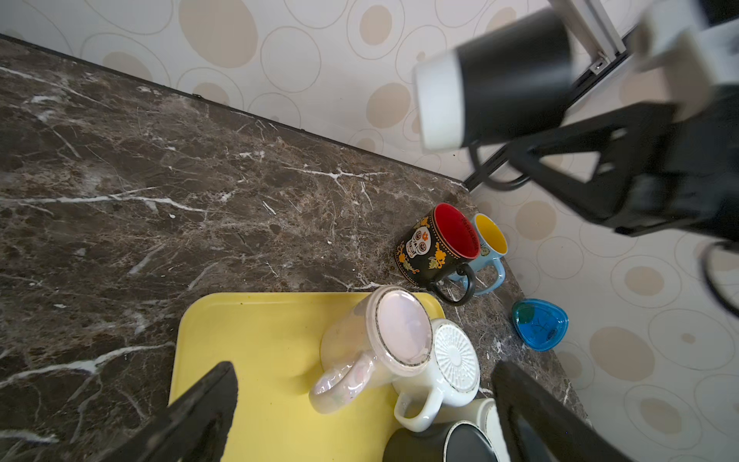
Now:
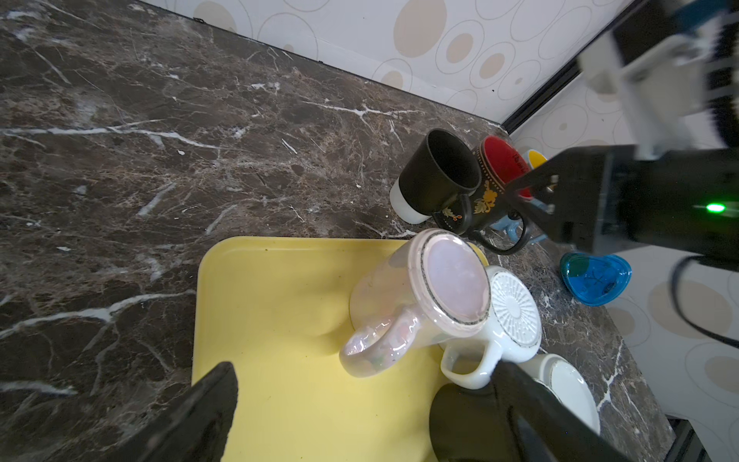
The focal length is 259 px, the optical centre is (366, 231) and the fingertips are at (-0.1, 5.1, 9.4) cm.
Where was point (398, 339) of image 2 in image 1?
[355, 379]
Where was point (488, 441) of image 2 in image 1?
out of view
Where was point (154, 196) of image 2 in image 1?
[144, 256]
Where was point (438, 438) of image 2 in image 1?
out of view
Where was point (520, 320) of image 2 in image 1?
[460, 368]
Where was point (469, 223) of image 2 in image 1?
[426, 276]
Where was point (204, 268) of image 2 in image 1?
[185, 321]
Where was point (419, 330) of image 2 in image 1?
[374, 371]
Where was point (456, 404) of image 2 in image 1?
[405, 447]
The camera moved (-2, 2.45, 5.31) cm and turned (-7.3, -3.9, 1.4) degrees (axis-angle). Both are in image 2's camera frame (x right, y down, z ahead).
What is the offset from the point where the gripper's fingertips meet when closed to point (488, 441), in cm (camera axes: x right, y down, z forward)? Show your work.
Same point in image 1: out of view, so can't triangulate
Estimated depth ≈ 20.9 cm
Right of the camera ≈ 9.9 cm
Down from the camera ≈ 15.9 cm
From the fingertips = (right, down, depth) - fingertips = (9.9, 15.9, 20.9) - (-0.1, 5.1, 9.4) = (10.0, 10.8, 11.5) cm
Between the fingers? no
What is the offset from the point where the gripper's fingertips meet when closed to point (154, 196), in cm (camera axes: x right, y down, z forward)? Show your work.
Same point in image 1: (144, 256)
Lens distortion: small, but non-square pixels can throw off triangulation
Estimated depth ≈ 24.0 cm
Right of the camera ≈ -19.7 cm
Down from the camera ≈ -3.1 cm
From the fingertips = (right, down, depth) - fingertips = (-19.7, -3.1, 24.0) - (-0.1, 5.1, 9.4) = (-19.6, -8.2, 14.6) cm
Between the fingers? no
